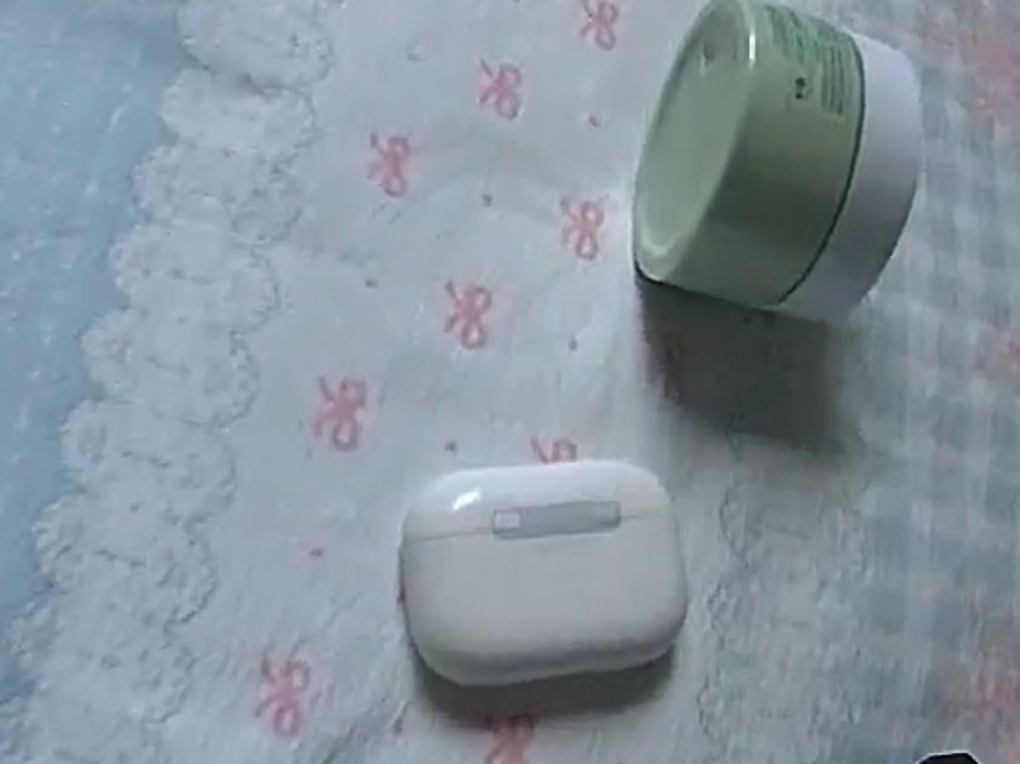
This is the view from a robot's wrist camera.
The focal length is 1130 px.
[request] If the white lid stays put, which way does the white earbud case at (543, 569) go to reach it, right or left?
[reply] Right
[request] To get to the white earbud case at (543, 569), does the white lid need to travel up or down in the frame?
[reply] Down
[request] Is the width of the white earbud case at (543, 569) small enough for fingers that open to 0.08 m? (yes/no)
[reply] Yes
